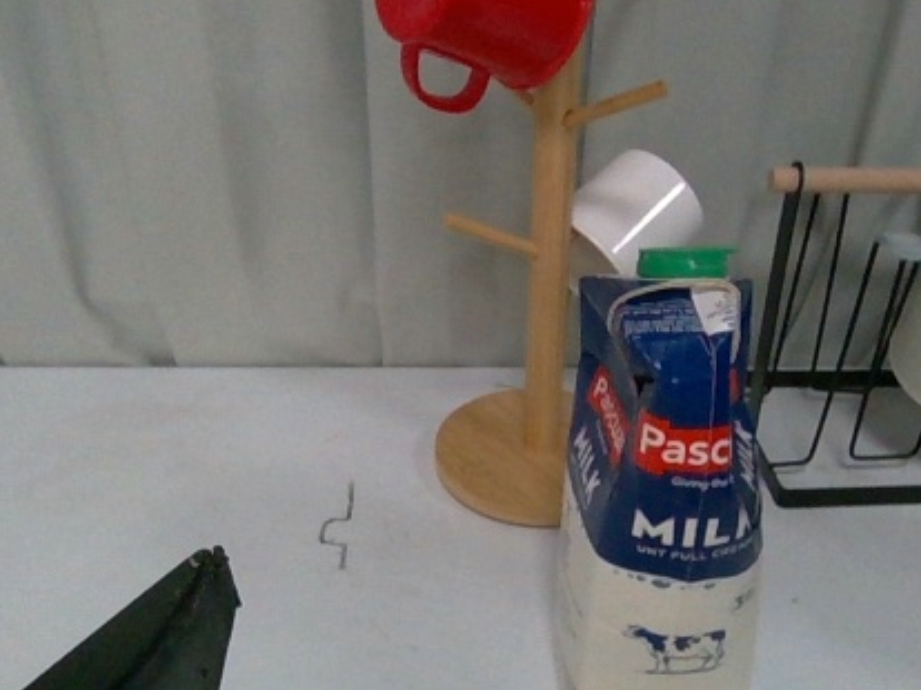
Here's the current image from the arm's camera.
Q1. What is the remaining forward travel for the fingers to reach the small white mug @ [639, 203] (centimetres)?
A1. 37.3 cm more.

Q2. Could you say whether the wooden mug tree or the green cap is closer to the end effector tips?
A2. That would be the green cap.

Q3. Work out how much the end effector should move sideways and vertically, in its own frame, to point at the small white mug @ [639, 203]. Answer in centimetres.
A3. It's 6.6 cm right and 8.9 cm down in the gripper's frame.

